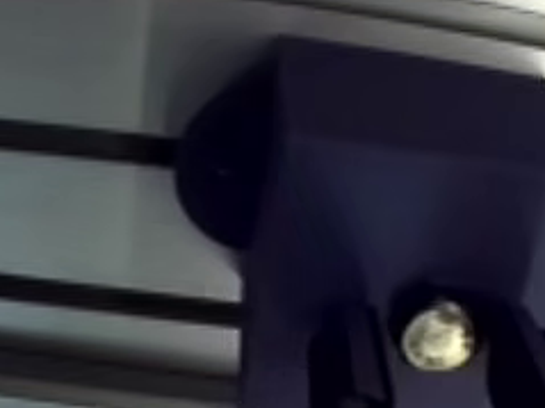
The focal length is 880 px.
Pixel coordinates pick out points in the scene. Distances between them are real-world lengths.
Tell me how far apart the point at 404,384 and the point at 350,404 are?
5.5 centimetres

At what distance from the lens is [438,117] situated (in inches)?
7.30

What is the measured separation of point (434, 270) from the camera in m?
0.175

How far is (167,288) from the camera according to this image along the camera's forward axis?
258mm

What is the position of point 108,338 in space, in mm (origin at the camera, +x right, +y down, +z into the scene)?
(-51, 42, 267)

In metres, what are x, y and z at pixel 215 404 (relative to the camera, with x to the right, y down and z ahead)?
(-0.018, 0.063, 0.270)

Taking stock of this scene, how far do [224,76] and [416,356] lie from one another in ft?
0.305

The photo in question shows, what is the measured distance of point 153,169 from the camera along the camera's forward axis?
0.791 ft

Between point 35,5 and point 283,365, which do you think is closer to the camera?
point 283,365

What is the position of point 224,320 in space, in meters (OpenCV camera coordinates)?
(-0.015, 0.035, 0.266)

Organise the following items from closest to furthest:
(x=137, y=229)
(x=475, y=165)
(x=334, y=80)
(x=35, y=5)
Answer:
(x=475, y=165)
(x=334, y=80)
(x=35, y=5)
(x=137, y=229)

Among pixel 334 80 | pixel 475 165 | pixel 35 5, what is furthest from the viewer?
pixel 35 5

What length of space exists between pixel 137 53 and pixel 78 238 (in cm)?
5.9

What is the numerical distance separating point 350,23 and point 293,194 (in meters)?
0.075

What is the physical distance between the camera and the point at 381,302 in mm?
178

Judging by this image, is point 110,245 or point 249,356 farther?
point 110,245

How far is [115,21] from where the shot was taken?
22.2 centimetres

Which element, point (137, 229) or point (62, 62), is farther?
point (137, 229)

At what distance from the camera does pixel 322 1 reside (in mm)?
225

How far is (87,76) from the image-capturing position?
228 millimetres

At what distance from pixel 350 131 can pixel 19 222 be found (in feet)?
0.391

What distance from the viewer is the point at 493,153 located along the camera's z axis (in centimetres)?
17.1

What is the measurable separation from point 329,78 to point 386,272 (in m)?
0.048
